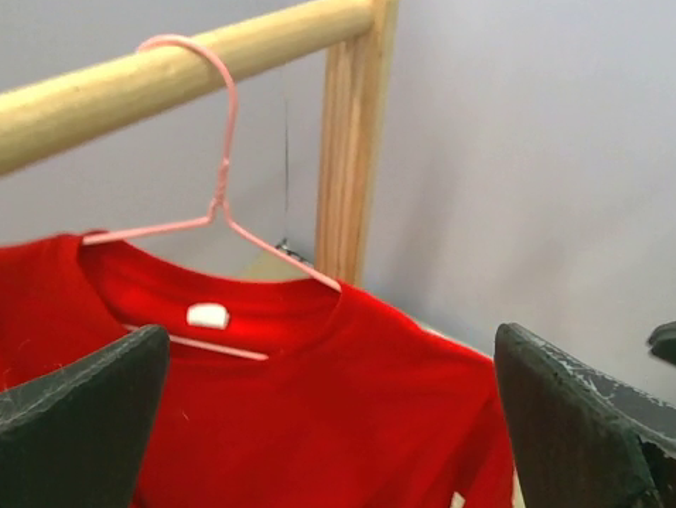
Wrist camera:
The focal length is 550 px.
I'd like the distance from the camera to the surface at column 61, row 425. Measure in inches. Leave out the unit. 3.8
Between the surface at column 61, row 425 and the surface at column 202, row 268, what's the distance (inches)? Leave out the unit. 32.3
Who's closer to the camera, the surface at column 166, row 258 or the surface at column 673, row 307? surface at column 673, row 307
